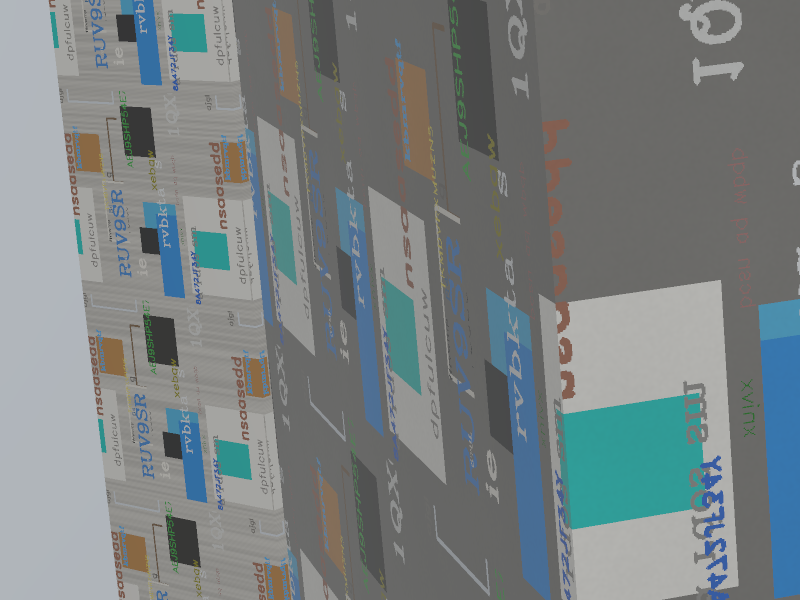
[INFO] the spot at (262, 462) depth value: 58.6 centimetres.
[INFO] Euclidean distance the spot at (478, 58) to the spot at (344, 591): 17.0 centimetres.
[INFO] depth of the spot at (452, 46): 34.7 centimetres.
